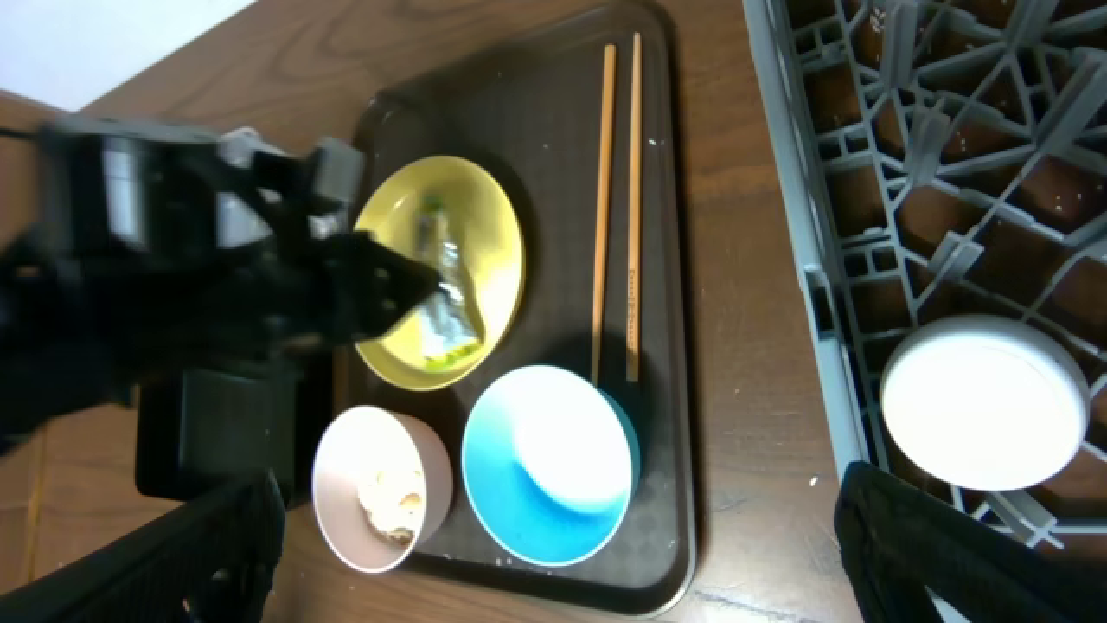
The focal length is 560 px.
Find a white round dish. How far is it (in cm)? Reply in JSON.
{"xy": [983, 402], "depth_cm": 19.2}
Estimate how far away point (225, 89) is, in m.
0.658
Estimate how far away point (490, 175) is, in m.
0.440
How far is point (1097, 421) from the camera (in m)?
0.252
